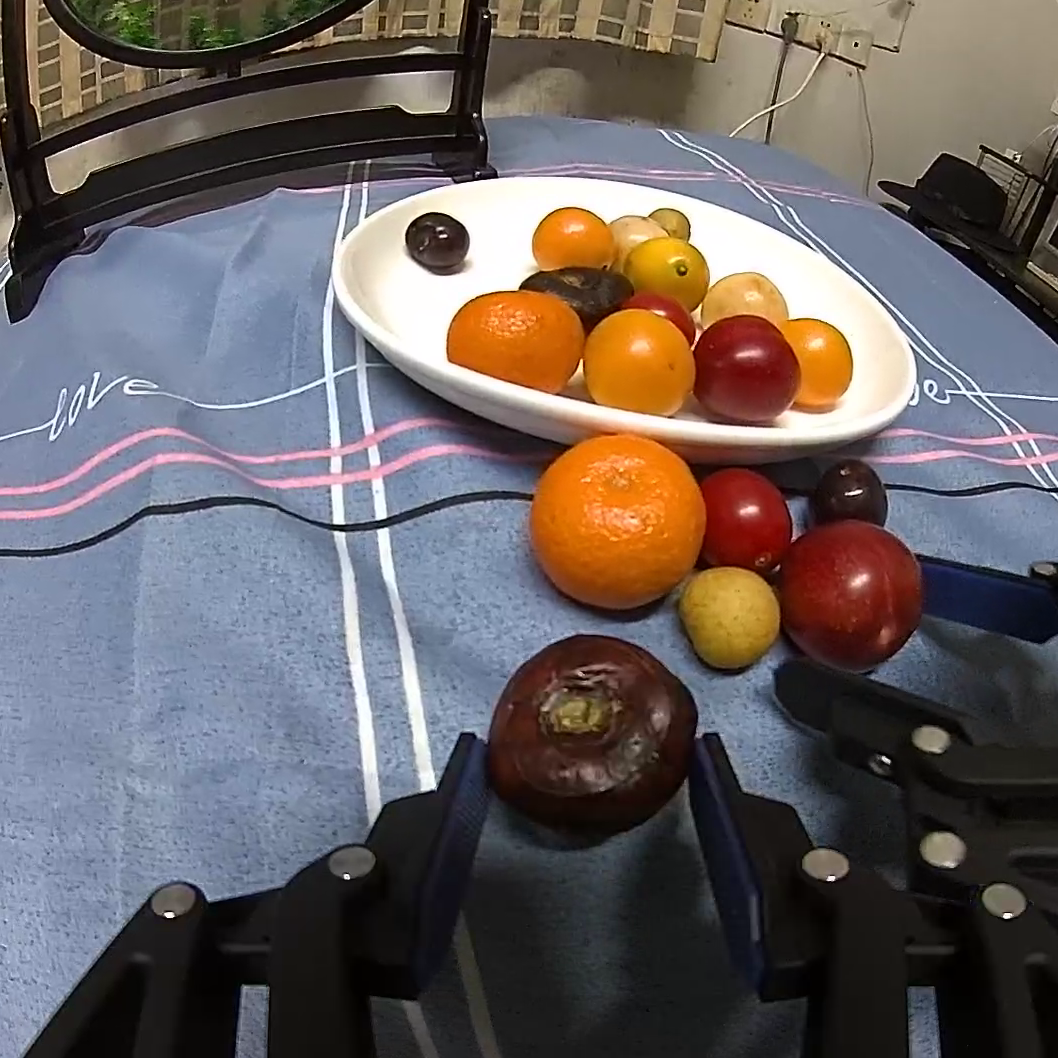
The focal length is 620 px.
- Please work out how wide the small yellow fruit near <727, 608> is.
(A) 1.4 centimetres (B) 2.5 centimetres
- (B) 2.5 centimetres
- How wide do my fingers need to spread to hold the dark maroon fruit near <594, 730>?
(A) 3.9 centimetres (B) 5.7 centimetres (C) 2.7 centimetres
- (A) 3.9 centimetres
